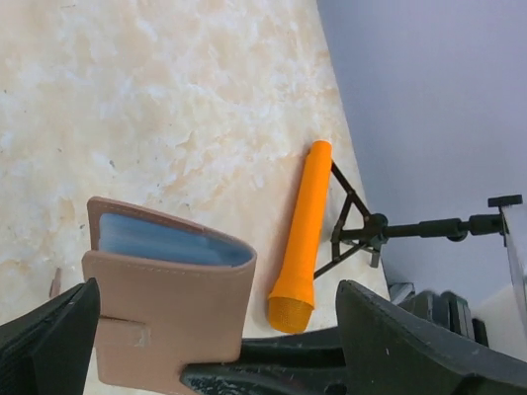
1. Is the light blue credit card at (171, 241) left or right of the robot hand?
left
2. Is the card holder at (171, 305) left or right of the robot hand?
left
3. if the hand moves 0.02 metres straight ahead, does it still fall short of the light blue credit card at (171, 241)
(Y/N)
Y
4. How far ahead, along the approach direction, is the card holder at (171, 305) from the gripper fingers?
15 millimetres
